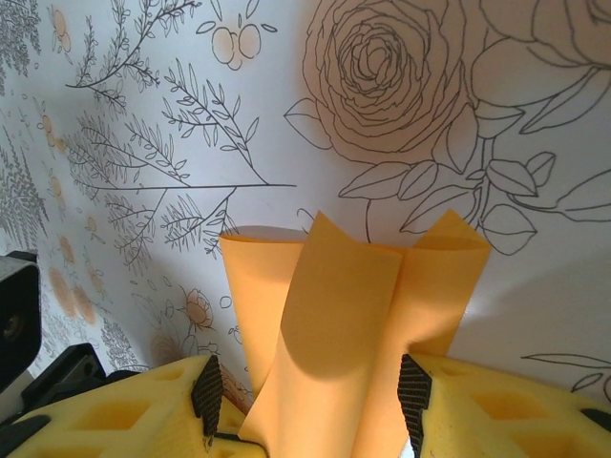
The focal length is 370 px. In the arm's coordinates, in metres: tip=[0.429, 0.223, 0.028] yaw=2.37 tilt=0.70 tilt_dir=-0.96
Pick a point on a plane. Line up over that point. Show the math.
Plane: pixel (344, 305)
Where the gripper would land: (320, 364)
Gap right in the picture ≈ 0.004 m
Gap up in the picture ≈ 0.017 m
Picture right, in the arm's axes = (cos(yaw), sin(yaw)) = (cos(2.37), sin(2.37)) = (-0.717, 0.697)
Picture up, in the arm's axes = (-sin(yaw), cos(yaw)) = (-0.697, -0.717)
Move = gap right × picture right + gap up × picture up = 0.004 × (-0.717, 0.697) + 0.017 × (-0.697, -0.717) = (-0.015, -0.009) m
New position = tip + move = (0.429, 0.223) + (-0.015, -0.009) = (0.414, 0.214) m
Distance to move = √((-0.015)² + (-0.009)²) = 0.017 m
Lined up before the move (within 0.02 m)? 0.017 < 0.02, so yes
